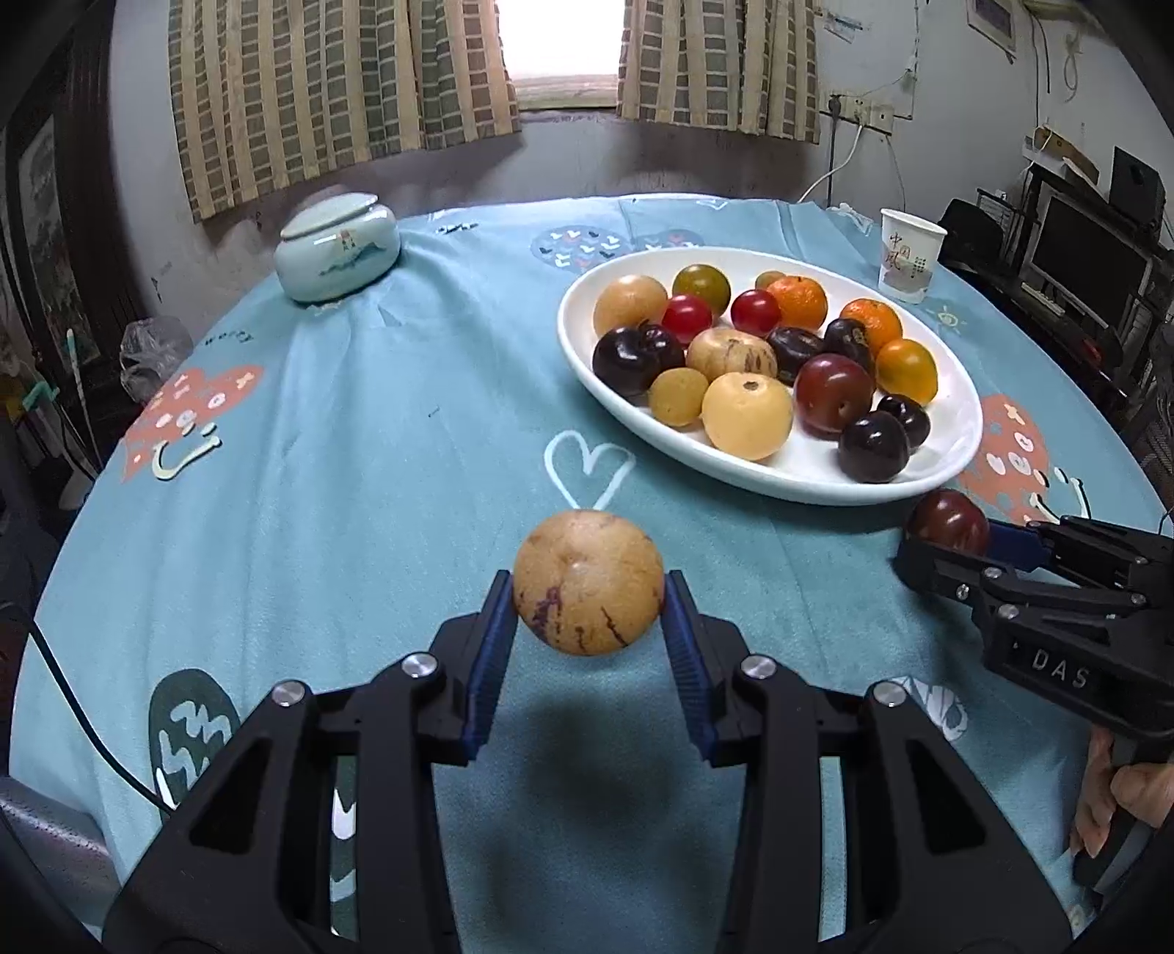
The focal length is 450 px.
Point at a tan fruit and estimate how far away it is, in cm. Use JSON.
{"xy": [588, 582], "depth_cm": 10.6}
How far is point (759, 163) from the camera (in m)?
0.868
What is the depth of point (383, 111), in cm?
60.7
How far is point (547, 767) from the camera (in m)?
0.115
